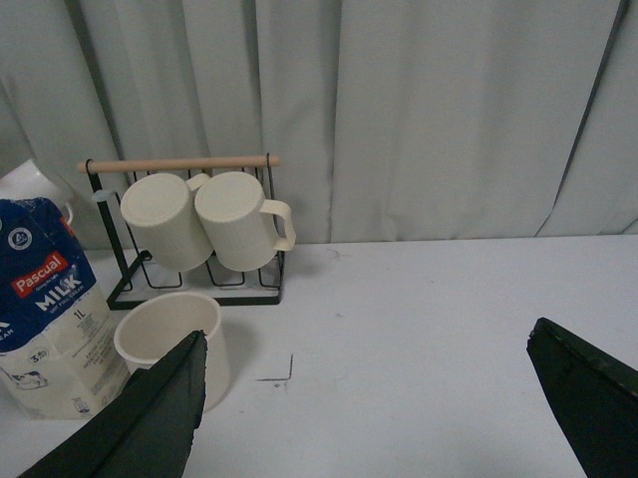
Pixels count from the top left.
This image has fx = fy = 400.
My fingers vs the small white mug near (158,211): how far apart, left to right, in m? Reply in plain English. Estimate: 0.181 m left.
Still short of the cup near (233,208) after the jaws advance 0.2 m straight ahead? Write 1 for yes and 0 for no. 1
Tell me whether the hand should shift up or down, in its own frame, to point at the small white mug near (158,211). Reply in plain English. The gripper should go down.
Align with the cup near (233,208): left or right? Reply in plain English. Pretty sure it's left.
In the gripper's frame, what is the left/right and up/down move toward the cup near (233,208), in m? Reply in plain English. Move 0.100 m left and 0.109 m down.
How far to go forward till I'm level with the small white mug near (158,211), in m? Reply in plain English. About 0.305 m.
